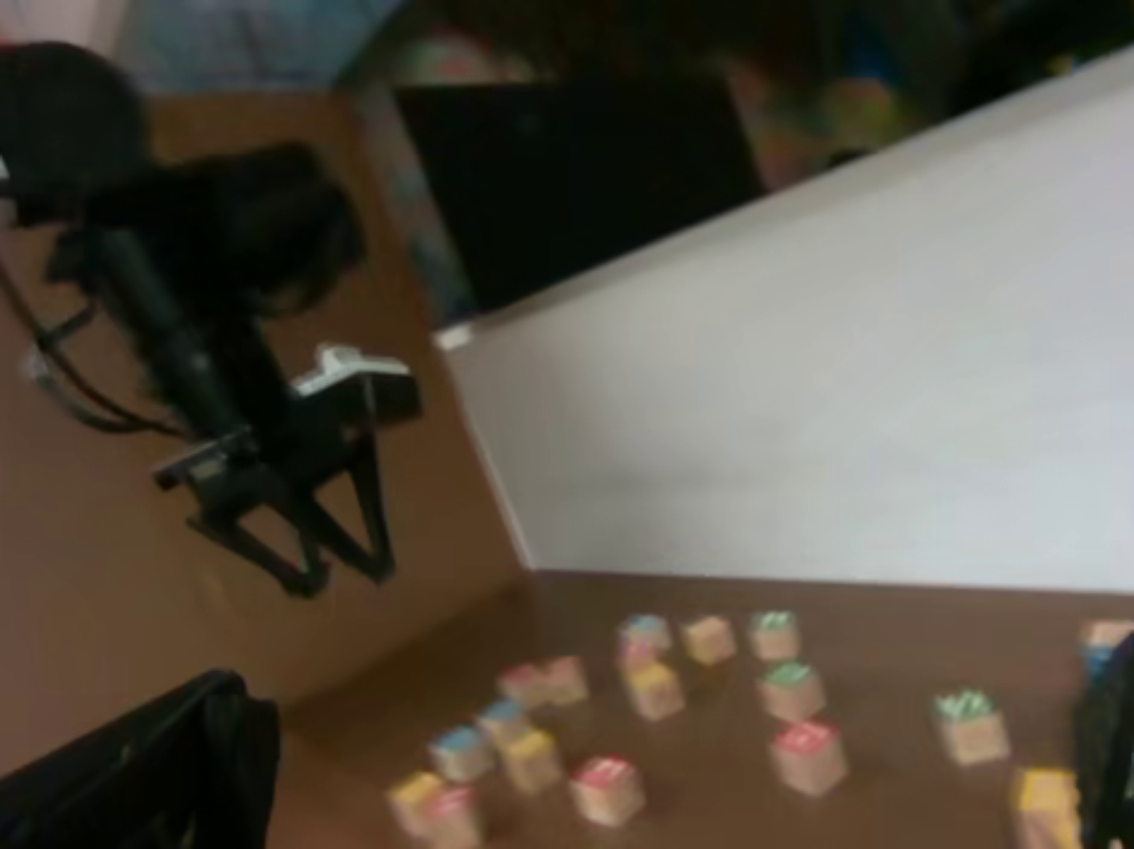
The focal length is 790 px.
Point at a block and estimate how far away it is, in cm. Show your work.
Position in the image: (804, 748)
Endpoints: (775, 769), (840, 750)
Size in the image = sqrt((840 - 775)^2 + (769 - 750)^2) = 68 px
Real size ≈ 4.4 cm
Depth = focal length * real size / size in the image = 790 * 4.4 / 68 = 51.1 cm
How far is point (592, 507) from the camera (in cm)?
104.6
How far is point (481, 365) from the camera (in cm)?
111.5
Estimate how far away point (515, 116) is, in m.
1.302
